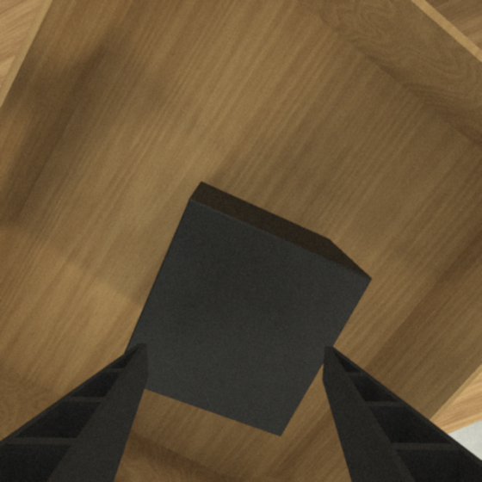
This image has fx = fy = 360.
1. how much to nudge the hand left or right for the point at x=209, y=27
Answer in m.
From here, 0.013 m to the left.
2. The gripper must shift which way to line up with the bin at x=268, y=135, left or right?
Should be right.
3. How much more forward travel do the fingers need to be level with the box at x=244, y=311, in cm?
1.8 cm more.
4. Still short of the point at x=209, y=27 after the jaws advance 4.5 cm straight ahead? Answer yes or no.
Yes.
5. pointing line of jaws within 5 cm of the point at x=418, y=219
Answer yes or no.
No.
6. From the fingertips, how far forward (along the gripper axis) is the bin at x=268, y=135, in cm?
I'd say 8.3 cm.
